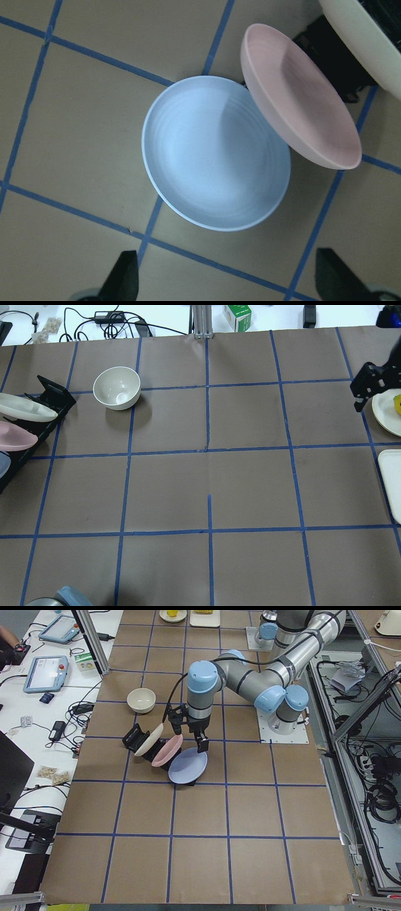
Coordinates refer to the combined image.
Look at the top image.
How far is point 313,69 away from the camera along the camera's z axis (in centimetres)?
39.8

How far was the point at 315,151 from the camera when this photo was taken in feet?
0.920

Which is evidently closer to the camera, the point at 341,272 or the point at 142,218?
the point at 341,272

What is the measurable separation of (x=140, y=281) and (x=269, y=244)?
0.706 feet

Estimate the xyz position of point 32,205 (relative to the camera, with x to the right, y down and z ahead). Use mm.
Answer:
(-266, 85, 456)

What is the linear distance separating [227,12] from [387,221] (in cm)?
39.8

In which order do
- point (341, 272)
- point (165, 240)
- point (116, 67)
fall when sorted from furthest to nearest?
point (165, 240) > point (116, 67) > point (341, 272)

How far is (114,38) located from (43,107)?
0.151m

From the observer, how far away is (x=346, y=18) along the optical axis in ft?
0.830

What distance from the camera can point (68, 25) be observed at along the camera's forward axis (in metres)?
0.426

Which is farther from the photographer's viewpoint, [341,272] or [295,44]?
[295,44]

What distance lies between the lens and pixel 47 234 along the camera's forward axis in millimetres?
461

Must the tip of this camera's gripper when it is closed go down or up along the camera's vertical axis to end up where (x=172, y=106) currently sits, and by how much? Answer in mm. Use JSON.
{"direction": "up", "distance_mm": 117}

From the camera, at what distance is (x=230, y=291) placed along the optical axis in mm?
465

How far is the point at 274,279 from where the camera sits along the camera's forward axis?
0.462 meters

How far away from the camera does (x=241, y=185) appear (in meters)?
0.402

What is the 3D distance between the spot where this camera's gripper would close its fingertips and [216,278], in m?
0.335

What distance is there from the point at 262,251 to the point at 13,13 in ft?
1.710

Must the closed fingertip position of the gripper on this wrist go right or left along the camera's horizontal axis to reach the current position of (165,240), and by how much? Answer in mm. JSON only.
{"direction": "left", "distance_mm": 70}

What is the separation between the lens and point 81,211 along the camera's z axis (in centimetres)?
45.5

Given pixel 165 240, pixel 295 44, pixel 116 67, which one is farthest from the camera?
pixel 165 240

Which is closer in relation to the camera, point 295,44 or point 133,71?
point 295,44

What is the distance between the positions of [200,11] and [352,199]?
36.4cm

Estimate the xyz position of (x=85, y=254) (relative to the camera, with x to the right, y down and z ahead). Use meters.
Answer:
(-0.186, 0.164, 0.462)

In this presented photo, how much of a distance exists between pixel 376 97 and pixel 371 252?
23.8 cm

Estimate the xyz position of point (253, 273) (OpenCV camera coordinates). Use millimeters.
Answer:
(81, 193, 461)

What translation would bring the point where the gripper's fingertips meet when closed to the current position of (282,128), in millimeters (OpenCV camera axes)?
(64, -80, 116)
